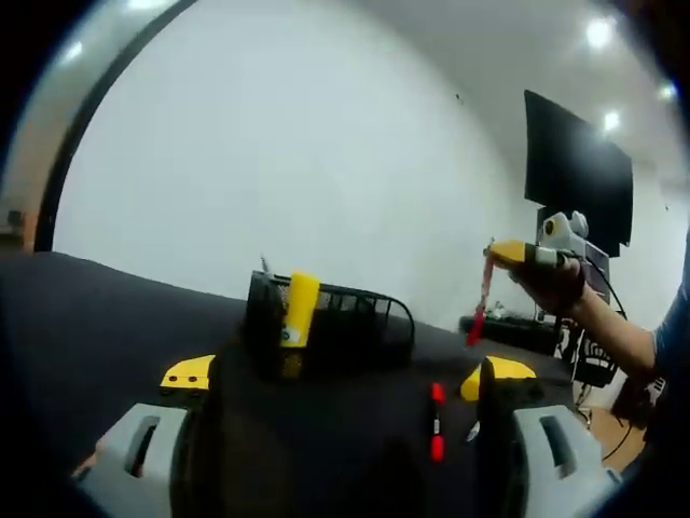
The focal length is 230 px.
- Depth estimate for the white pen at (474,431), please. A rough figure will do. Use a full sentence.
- In this image, the depth of the white pen at (474,431) is roughly 13 centimetres.
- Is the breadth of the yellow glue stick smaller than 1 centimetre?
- No
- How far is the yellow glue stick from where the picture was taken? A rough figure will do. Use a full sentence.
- In camera coordinates, the yellow glue stick has a depth of 21 centimetres.
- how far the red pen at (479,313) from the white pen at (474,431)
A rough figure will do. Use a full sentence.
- The estimated distance from the white pen at (474,431) to the red pen at (479,313) is 14 centimetres.
